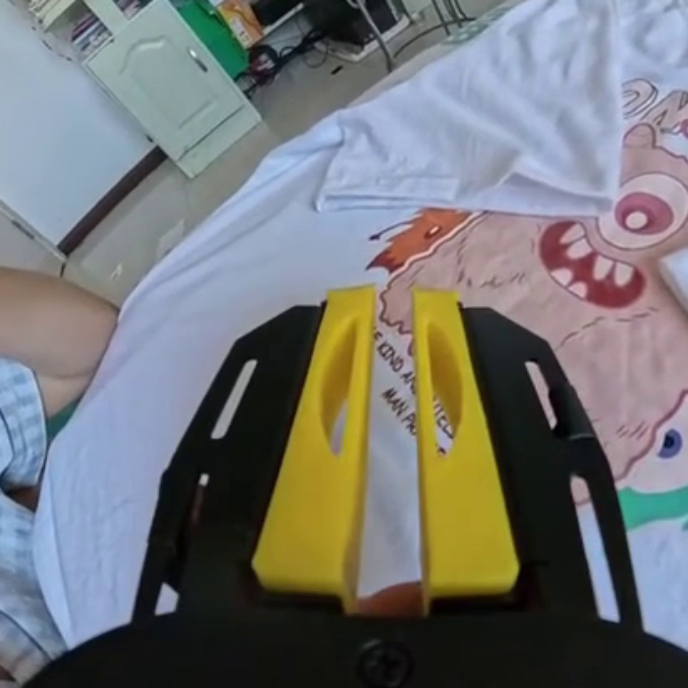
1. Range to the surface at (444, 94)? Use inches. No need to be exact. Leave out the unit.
14
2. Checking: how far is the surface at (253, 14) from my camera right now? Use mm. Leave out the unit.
2087
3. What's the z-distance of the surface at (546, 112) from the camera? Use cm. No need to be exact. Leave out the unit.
29
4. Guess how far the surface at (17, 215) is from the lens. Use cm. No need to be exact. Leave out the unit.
255
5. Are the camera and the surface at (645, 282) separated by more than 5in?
Yes.
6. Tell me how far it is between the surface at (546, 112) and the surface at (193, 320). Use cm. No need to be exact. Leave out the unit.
32
